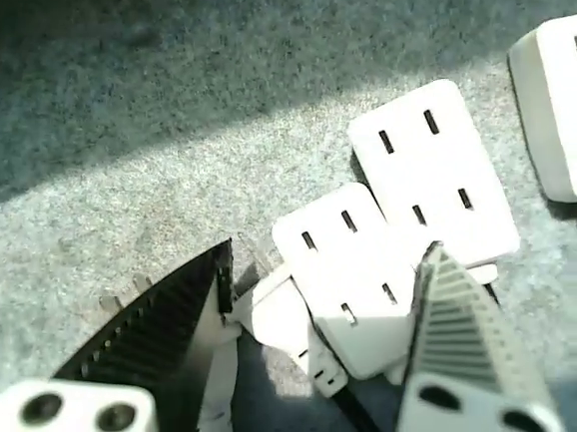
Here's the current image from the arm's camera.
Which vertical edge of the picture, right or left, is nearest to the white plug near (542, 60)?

right

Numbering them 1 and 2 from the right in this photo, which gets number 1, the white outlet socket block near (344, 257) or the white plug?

the white plug

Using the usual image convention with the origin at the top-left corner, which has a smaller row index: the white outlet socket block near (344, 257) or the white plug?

the white plug

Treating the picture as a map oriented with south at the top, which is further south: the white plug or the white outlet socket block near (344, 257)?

the white plug

